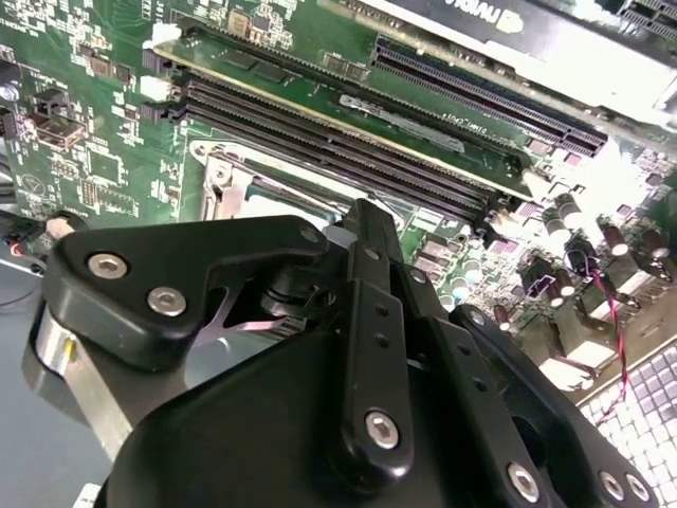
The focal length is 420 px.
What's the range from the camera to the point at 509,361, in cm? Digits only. 10.5
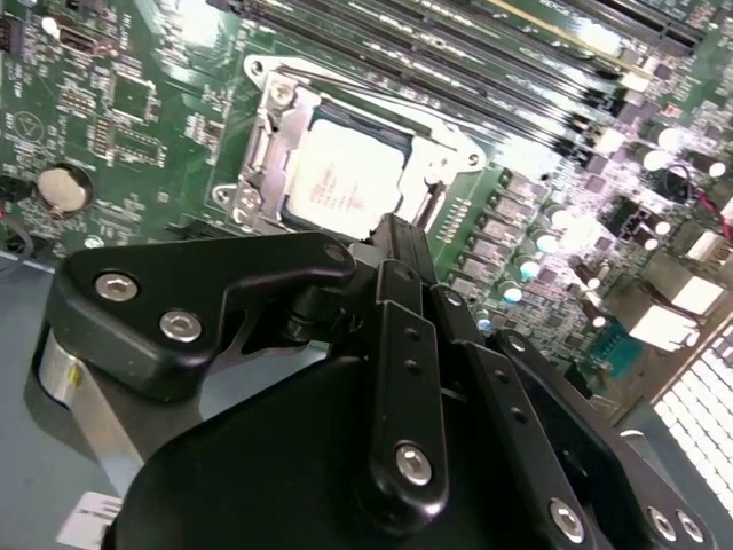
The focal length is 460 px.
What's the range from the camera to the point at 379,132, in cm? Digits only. 18.1
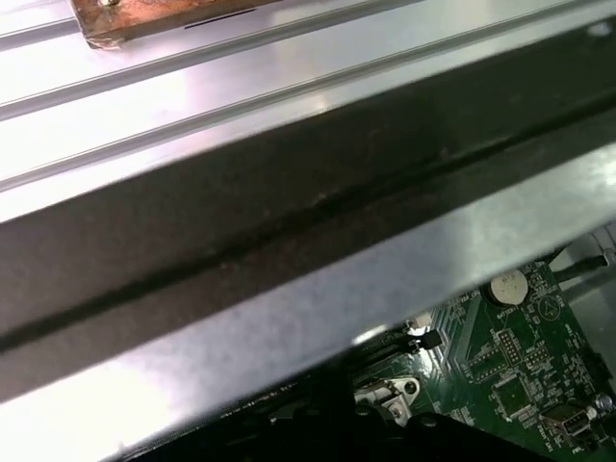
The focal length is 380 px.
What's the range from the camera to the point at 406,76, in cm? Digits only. 23.4
